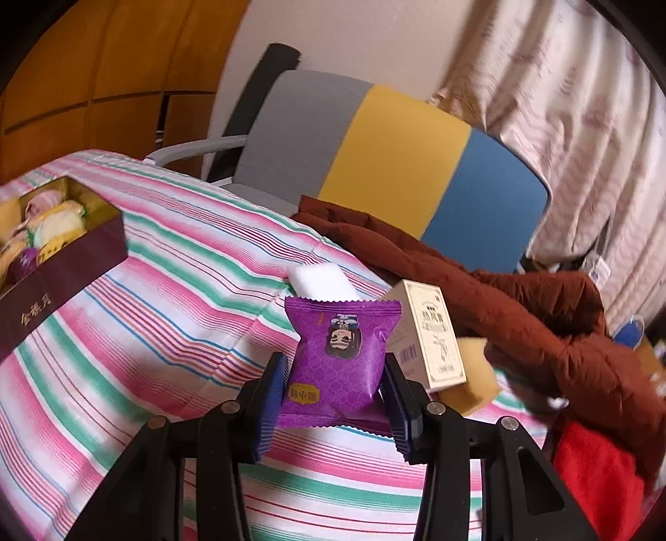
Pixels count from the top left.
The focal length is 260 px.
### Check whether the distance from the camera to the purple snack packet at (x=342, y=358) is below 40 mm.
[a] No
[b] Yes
[a] No

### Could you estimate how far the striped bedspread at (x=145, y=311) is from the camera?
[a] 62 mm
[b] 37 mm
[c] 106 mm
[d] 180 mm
[d] 180 mm

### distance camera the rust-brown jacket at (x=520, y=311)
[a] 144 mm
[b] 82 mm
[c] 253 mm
[c] 253 mm

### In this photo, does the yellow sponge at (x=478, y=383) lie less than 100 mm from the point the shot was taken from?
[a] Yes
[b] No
[b] No

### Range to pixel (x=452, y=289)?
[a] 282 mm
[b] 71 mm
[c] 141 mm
[a] 282 mm

